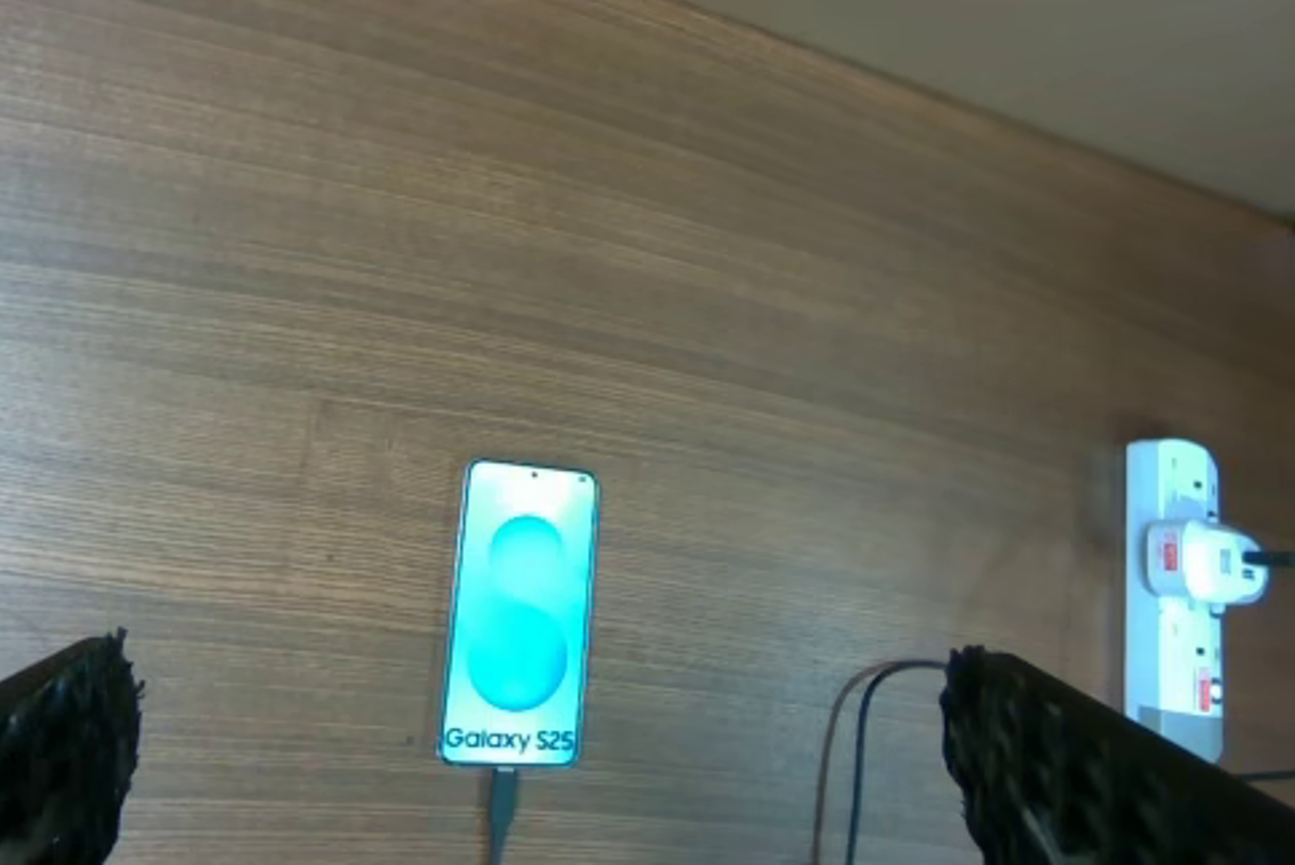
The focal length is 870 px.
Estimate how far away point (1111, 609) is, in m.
0.564
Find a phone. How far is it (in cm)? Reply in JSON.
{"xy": [531, 504], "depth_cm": 44.2}
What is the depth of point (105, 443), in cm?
39.1
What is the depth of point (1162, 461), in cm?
56.7
